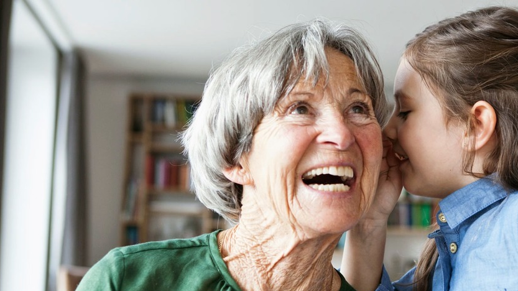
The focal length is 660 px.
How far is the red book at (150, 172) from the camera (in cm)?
699.6
